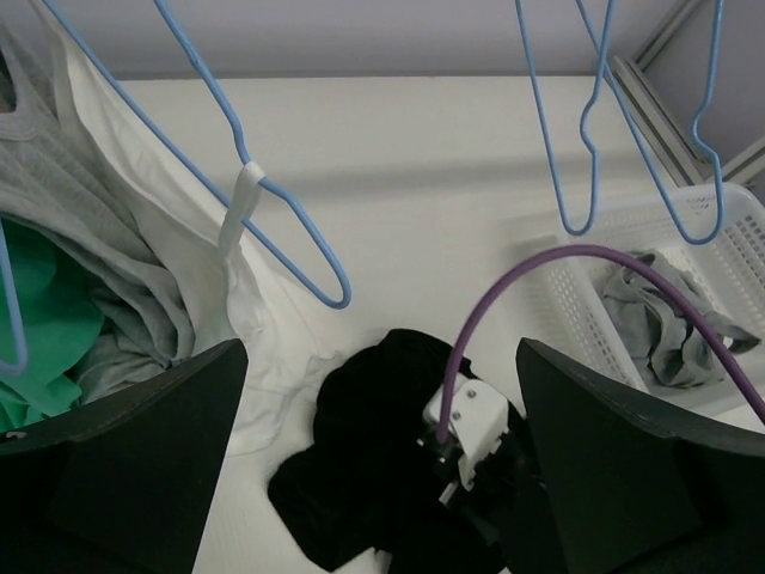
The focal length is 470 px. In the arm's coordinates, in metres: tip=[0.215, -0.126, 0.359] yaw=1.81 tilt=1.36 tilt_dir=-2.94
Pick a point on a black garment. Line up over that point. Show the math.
Black garment: pixel (362, 490)
Spot straight below the gripper: (312, 469)
Error right in the image ~ 0.048 m
Error up in the image ~ -0.018 m
Image right, in the arm's axes = (cos(yaw), sin(yaw)) = (cos(1.81), sin(1.81)) = (-0.237, 0.972)
Image up, in the arm's axes = (-sin(yaw), cos(yaw)) = (-0.972, -0.237)
Move = error right * image right + error up * image up = 0.048 * (-0.237, 0.972) + (-0.018) * (-0.972, -0.237) = (0.006, 0.051) m
New position = tip + move = (0.215, -0.126) + (0.006, 0.051) = (0.221, -0.075) m
Distance to move = sqrt(0.006**2 + 0.051**2) = 0.051 m
Lined up before moving (within 0.02 m)? 0.051 >= 0.02, so no
